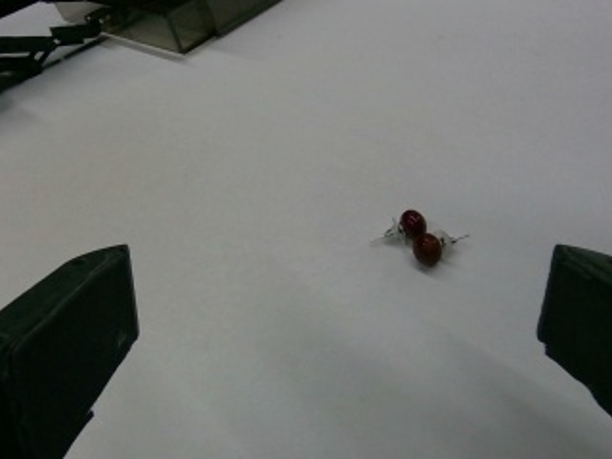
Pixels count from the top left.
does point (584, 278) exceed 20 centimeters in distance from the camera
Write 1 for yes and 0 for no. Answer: 0
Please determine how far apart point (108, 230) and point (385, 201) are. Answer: 12.8 centimeters.
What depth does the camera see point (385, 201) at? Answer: 17.3 centimeters.
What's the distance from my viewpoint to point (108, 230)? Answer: 19.4 centimeters.
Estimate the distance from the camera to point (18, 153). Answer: 26.3 centimeters.
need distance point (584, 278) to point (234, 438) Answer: 9.8 centimeters.
